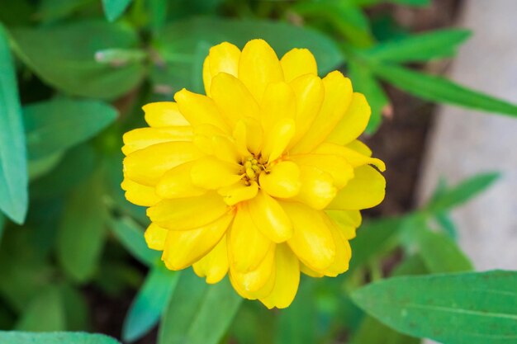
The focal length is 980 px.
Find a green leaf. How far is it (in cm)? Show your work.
Position in the image: (237, 34)
Edge pixels: (158, 50), (333, 40)
Size in pixels = √((333 - 158)² + (50 - 40)²) = 175 px
True size ≈ 5.0 cm
Depth = focal length × true size / size in pixels = 980 × 5.0 / 175 = 28.0 cm
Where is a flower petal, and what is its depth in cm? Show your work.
Position in the image: (258, 67)
Edge pixels: (258, 40), (260, 100)
Size in pixels = √((260 - 258)² + (100 - 40)²) = 60 px
True size ≈ 1.2 cm
Depth = focal length × true size / size in pixels = 980 × 1.2 / 60 = 19.6 cm
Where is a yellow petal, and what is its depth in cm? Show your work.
Position in the image: (327, 111)
Edge pixels: (305, 152), (345, 77)
Size in pixels = √((345 - 305)² + (152 - 77)²) = 85 px
True size ≈ 1.7 cm
Depth = focal length × true size / size in pixels = 980 × 1.7 / 85 = 19.6 cm
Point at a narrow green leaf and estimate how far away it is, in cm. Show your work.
Position in the image: (80, 57)
Edge pixels: (12, 42), (144, 72)
Size in pixels = √((144 - 12)² + (72 - 42)²) = 135 px
True size ≈ 3.8 cm
Depth = focal length × true size / size in pixels = 980 × 3.8 / 135 = 27.6 cm
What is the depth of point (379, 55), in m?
0.301
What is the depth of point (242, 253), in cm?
18.7
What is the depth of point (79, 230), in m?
0.313
